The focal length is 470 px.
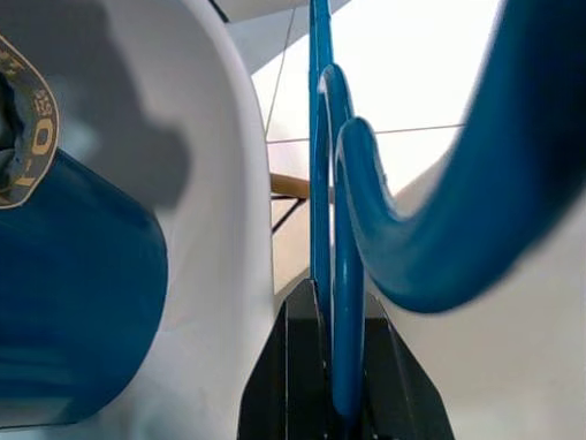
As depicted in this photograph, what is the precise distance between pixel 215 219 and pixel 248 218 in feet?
0.17

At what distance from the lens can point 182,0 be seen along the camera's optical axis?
0.33 m

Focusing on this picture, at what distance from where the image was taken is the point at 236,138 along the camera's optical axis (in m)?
0.35

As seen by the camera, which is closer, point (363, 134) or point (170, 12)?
point (363, 134)

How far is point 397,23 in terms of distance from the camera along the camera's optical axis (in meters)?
0.86

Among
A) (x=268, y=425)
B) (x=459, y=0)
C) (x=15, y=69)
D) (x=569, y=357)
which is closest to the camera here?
(x=268, y=425)

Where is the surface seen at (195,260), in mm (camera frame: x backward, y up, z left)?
(-392, -33, 81)

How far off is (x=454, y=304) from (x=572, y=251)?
0.66 meters

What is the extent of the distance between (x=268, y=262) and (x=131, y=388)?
16.7 cm

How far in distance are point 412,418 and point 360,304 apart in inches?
0.69

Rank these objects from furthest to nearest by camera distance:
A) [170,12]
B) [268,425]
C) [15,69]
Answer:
[170,12], [15,69], [268,425]

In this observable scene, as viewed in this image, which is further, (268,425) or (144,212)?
(144,212)

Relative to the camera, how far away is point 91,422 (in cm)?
39.8

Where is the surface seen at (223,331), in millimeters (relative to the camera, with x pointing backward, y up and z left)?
(-335, -79, 49)

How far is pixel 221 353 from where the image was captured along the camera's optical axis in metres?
0.33

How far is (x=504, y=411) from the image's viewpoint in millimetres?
597

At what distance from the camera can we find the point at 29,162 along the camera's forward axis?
243 mm

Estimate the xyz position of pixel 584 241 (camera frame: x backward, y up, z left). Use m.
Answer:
(-0.616, -0.027, -0.378)

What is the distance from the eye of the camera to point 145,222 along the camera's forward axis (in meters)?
0.43

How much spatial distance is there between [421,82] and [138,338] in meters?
0.62

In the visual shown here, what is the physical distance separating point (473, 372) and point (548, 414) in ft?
0.31

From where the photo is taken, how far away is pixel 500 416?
0.60 metres
